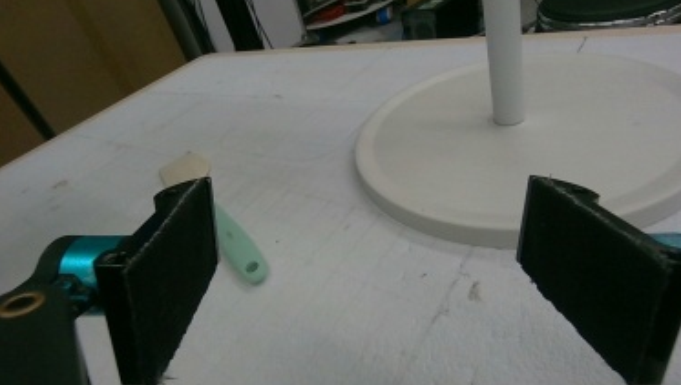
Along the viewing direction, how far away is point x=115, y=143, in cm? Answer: 47.7 cm
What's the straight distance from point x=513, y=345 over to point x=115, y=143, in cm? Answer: 48.4 cm
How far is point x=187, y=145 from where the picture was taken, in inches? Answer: 16.0 in
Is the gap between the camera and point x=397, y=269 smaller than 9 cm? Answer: no
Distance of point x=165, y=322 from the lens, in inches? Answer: 2.8 in
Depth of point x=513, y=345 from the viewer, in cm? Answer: 15.8 cm
